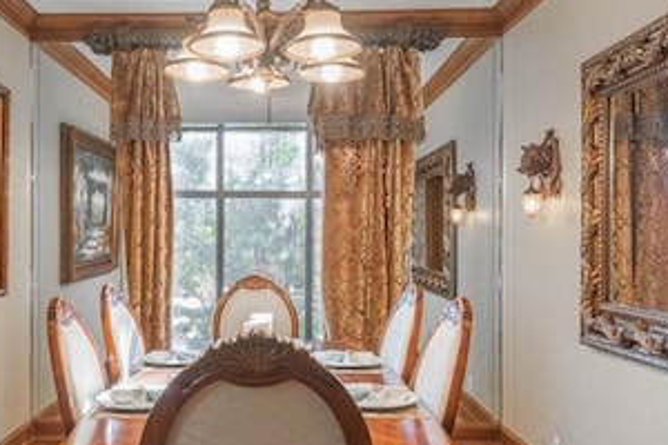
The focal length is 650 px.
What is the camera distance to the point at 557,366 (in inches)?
131

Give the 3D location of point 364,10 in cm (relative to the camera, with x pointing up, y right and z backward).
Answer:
(124, 15, -391)

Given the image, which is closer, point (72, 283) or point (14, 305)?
point (14, 305)

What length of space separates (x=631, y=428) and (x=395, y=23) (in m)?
2.49

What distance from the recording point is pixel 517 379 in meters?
3.83

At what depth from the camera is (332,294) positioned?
3971 millimetres

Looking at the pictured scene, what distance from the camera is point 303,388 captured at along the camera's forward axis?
1.27 m

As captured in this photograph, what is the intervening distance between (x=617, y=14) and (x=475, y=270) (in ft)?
6.98

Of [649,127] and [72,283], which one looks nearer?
[649,127]

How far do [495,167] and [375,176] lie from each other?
2.59 feet

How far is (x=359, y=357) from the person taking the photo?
9.43ft

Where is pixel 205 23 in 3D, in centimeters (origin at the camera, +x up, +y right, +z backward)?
(64, -42, -210)

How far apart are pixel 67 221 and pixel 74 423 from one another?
252 cm

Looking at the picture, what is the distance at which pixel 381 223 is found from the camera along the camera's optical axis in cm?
396

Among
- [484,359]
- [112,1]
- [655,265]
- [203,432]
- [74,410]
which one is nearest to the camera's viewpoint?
[203,432]

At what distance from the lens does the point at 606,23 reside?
9.58 ft

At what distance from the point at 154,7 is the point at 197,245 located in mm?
2831

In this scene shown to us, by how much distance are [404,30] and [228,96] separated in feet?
7.69

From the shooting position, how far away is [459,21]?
13.3ft

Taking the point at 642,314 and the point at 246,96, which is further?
the point at 246,96

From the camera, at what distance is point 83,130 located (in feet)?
15.5

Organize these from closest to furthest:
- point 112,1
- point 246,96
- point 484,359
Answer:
point 112,1
point 484,359
point 246,96

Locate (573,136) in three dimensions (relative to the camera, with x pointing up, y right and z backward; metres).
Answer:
(0.39, 1.08, -3.20)
